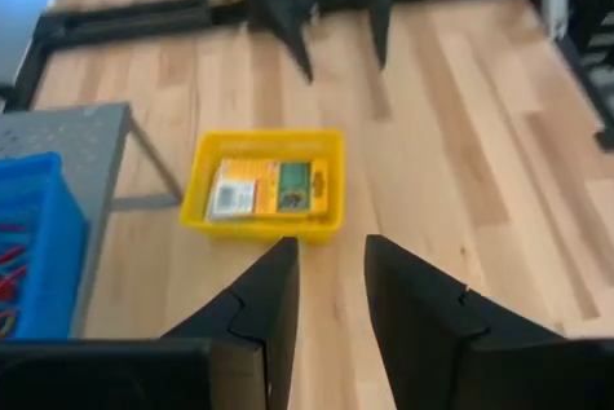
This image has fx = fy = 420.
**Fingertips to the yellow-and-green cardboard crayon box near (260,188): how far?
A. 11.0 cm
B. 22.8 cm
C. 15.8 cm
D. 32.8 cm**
D.

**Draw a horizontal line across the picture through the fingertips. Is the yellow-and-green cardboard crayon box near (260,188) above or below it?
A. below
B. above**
B.

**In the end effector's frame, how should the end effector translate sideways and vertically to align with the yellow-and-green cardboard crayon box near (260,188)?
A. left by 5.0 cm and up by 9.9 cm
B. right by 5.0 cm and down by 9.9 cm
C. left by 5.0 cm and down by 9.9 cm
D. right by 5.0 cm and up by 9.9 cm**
C.

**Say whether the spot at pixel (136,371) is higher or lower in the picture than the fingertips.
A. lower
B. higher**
A.

